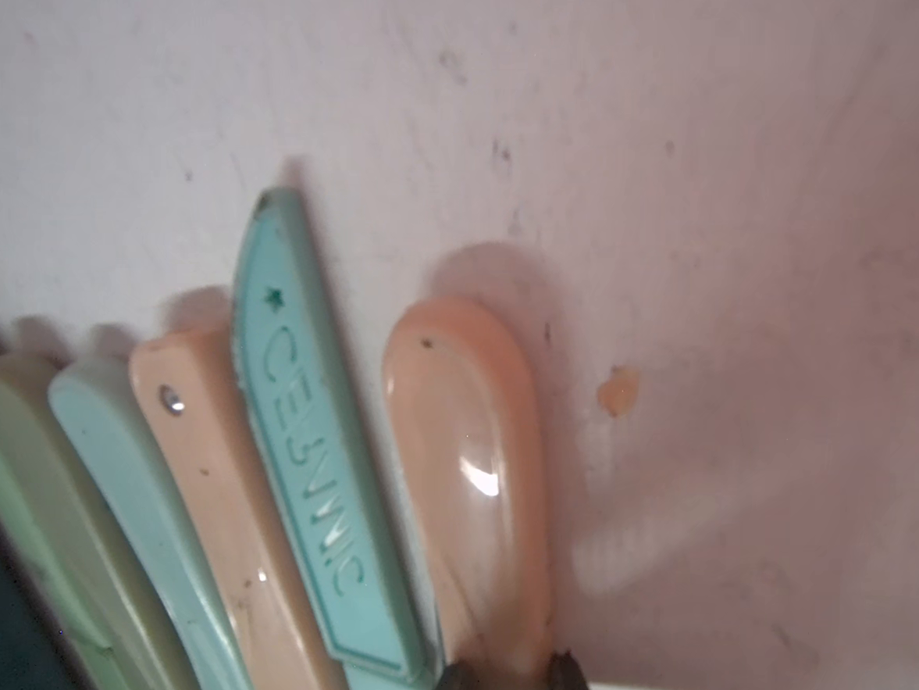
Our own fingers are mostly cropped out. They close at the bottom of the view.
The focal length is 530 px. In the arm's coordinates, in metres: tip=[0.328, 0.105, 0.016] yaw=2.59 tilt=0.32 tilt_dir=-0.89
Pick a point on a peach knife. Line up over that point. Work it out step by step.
Peach knife: pixel (481, 448)
Where the gripper would land: (524, 688)
Offset right in the picture ≈ -0.006 m
Offset up in the picture ≈ 0.046 m
Picture right, in the arm's axes = (cos(yaw), sin(yaw)) = (cos(2.59), sin(2.59)) = (-0.852, 0.524)
Picture up, in the arm's axes = (-sin(yaw), cos(yaw)) = (-0.524, -0.852)
Move = offset right × picture right + offset up × picture up = -0.006 × (-0.852, 0.524) + 0.046 × (-0.524, -0.852) = (-0.019, -0.042) m
Goal = tip + move = (0.328, 0.105) + (-0.019, -0.042) = (0.309, 0.063) m
Distance to move = √((-0.019)² + (-0.042)²) = 0.046 m
Already lined up (within 0.02 m)? 0.046 ≥ 0.02, so no
